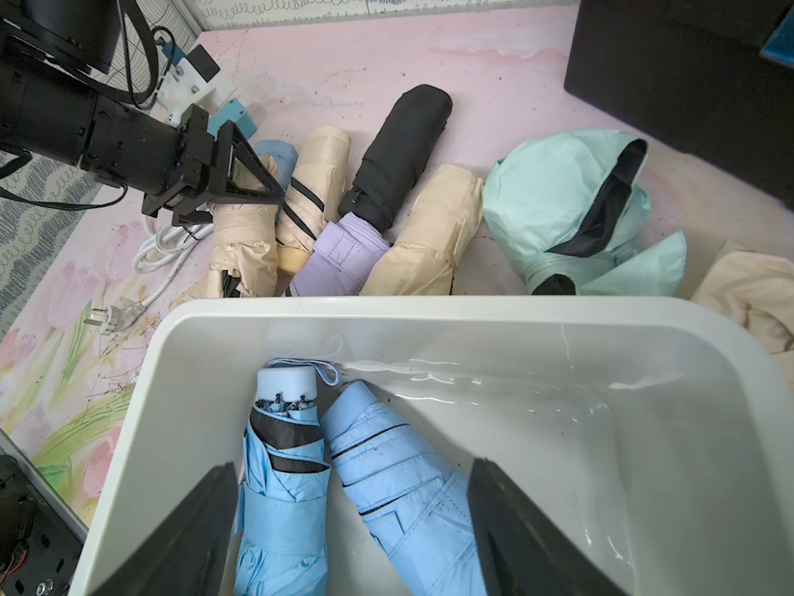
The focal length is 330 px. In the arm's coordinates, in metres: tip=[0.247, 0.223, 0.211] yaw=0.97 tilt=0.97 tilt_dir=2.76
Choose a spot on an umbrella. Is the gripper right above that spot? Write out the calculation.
Umbrella: pixel (404, 489)
Going straight down, the gripper lands at: (419, 477)
Offset right in the image ≈ -0.010 m
Offset up in the image ≈ -0.007 m
Image right, in the arm's axes = (cos(yaw), sin(yaw)) = (cos(0.97), sin(0.97)) = (0.565, 0.825)
Image up, in the arm's axes = (-sin(yaw), cos(yaw)) = (-0.825, 0.565)
Move = offset right · image right + offset up · image up = -0.010 · (0.565, 0.825) + (-0.007) · (-0.825, 0.565) = (0.000, -0.012) m
New position = tip + move = (0.247, 0.223) + (0.000, -0.012) = (0.247, 0.211) m
Distance to move = √(0.000² + (-0.012)²) = 0.012 m
Lined up (within 0.02 m)? 0.012 < 0.02, so yes
